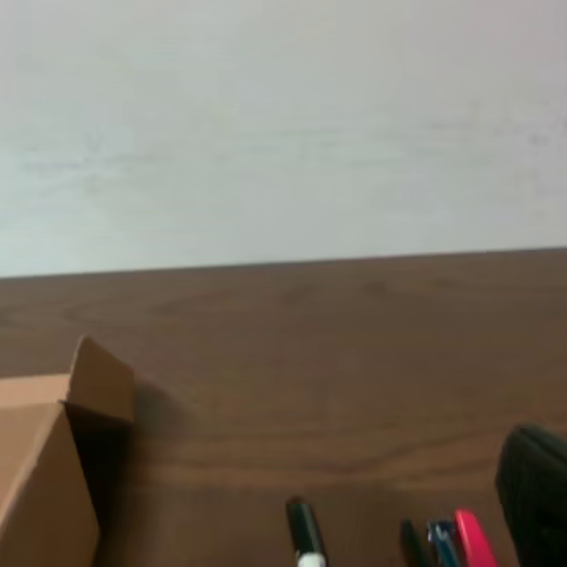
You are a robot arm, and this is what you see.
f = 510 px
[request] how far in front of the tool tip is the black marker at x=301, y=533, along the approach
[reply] 5.0 in
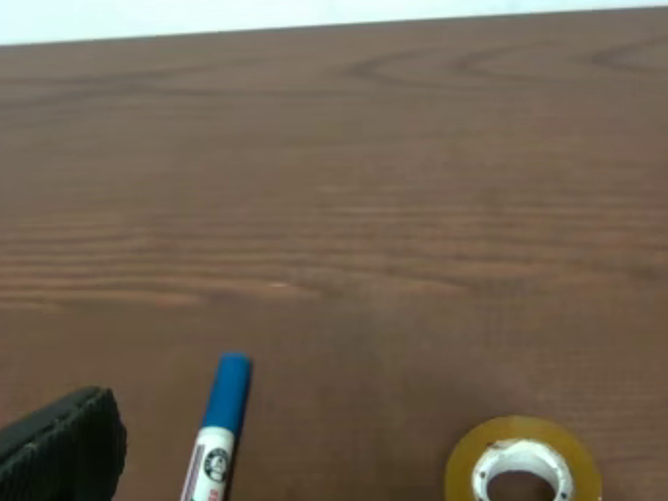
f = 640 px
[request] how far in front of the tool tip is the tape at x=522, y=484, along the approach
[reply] 4.0 in
